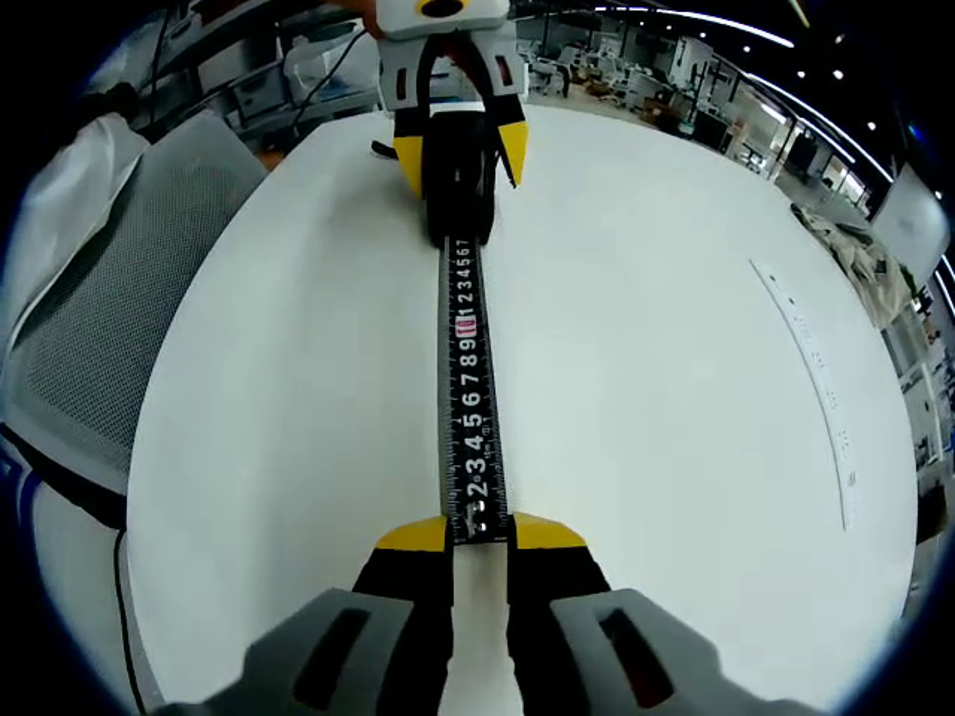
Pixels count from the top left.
In this photo, which way must the black numbered blade travel vertically to reach the black tape measure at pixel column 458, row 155: up or down? -> up
Does the black numbered blade measure more than 60 millimeters in width? (yes/no) -> no
